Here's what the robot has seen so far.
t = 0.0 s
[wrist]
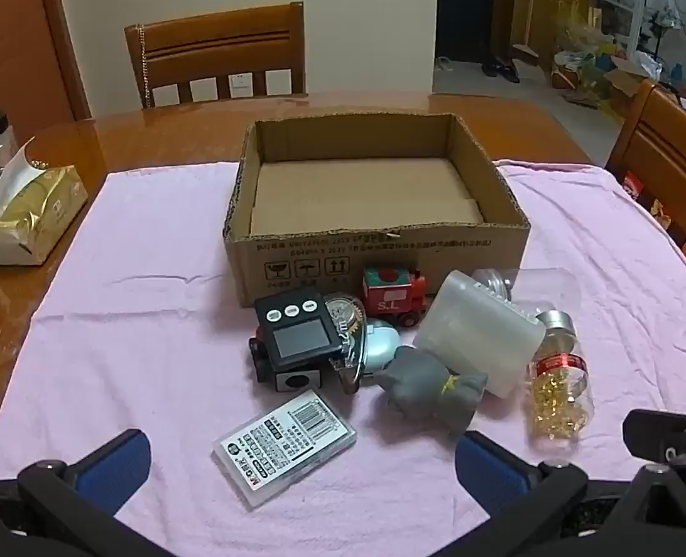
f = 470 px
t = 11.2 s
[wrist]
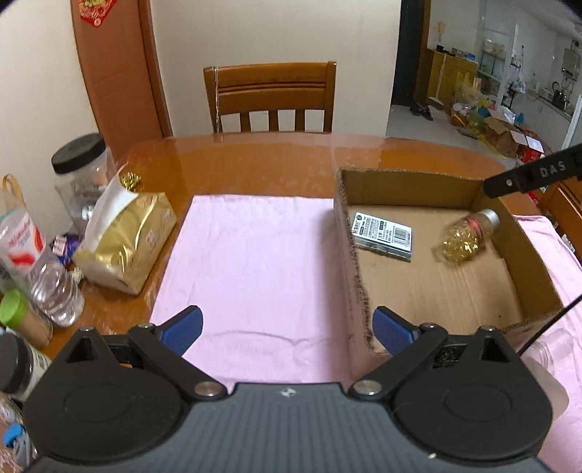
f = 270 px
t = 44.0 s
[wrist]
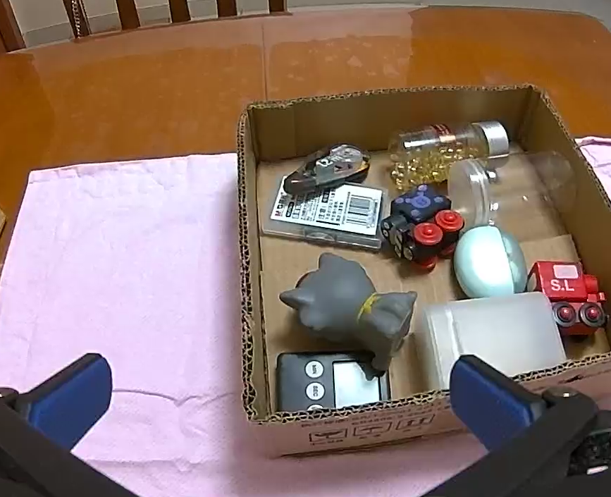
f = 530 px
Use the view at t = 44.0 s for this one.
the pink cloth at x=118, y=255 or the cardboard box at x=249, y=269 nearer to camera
It looks like the cardboard box is nearer.

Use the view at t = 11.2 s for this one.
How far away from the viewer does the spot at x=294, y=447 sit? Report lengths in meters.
About 0.041 meters from the camera.

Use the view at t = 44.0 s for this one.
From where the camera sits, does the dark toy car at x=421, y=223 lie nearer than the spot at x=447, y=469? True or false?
false

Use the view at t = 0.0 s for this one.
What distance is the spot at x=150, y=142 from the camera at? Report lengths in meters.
It's about 0.665 meters away.

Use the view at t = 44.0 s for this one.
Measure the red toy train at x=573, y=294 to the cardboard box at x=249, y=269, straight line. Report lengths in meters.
Best guess: 0.212 meters.

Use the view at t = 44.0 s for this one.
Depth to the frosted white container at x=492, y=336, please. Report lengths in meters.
Approximately 0.291 meters.

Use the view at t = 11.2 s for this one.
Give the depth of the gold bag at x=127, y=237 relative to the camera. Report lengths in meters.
It's 0.285 meters away.

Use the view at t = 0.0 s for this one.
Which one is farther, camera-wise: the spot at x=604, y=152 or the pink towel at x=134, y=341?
That would be the spot at x=604, y=152.

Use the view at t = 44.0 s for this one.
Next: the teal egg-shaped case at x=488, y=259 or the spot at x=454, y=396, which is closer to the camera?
The spot at x=454, y=396 is the nearer one.

